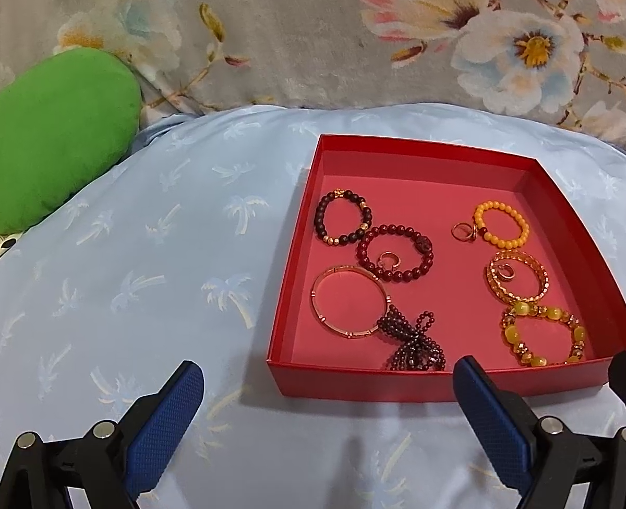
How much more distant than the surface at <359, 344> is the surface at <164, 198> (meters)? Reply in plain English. by 0.13 m
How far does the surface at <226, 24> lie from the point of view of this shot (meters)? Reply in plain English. Maybe 0.37 m.
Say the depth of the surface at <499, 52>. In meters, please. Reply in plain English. 0.34 m, roughly.
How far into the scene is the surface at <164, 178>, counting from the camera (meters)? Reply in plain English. 0.35 m or so.
